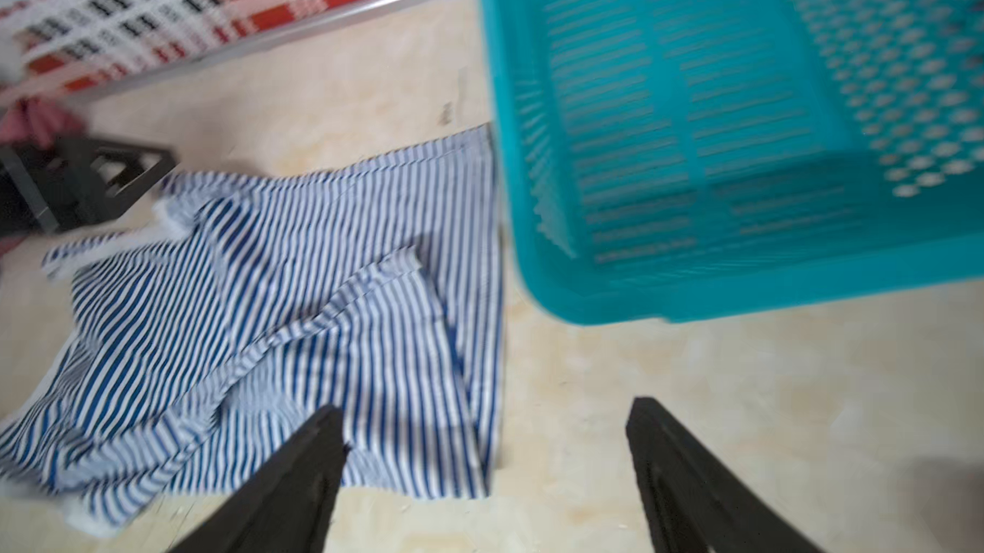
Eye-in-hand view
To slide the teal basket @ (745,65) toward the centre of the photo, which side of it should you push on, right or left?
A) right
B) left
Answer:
A
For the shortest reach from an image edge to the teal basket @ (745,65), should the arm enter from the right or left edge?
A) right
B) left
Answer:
A
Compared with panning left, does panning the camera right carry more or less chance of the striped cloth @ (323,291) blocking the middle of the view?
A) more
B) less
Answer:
B
